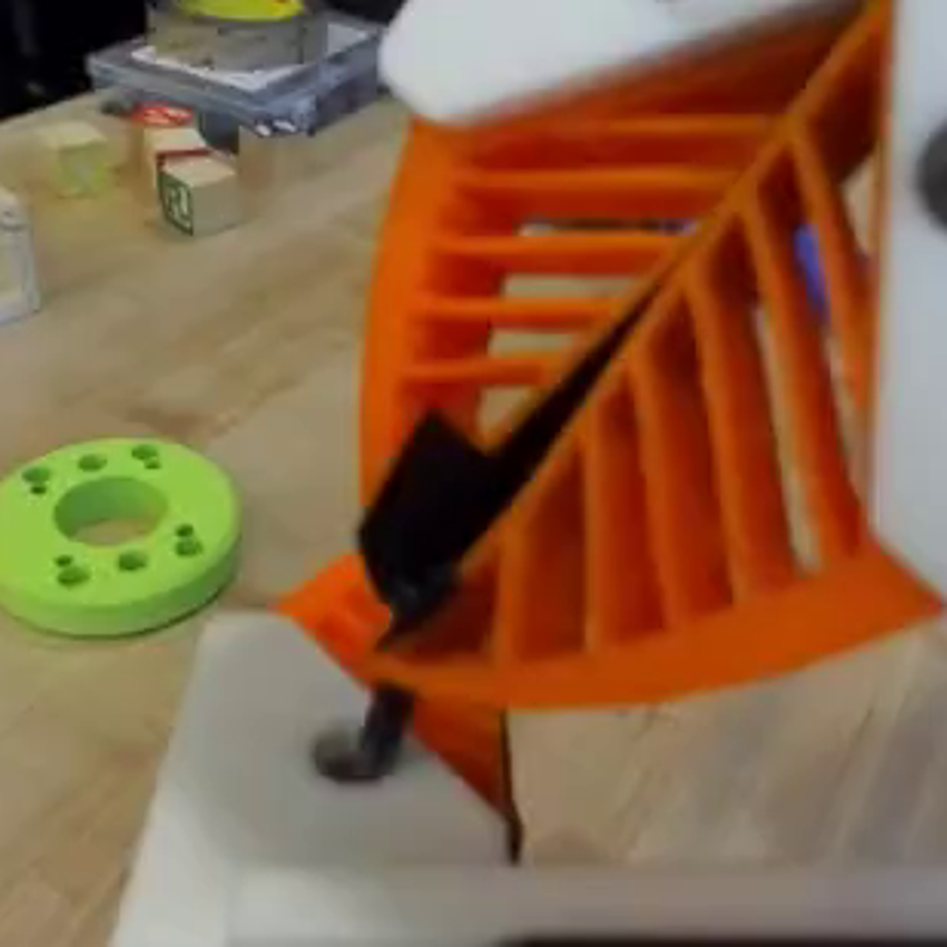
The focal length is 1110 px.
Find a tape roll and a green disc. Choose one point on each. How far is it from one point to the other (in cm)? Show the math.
Tape roll: pixel (228, 22), depth ≈ 68.6 cm
Green disc: pixel (105, 525), depth ≈ 40.7 cm
Offset across the image ≈ 29.9 cm
Depth offset = 68.6 - 40.7 = 27.9 cm
Distance = √(offset across the image² + depth offset²) = √(29.9² + 27.9²) = 40.9 cm
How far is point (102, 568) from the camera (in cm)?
36.8
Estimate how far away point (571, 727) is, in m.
0.362
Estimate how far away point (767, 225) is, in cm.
12.3
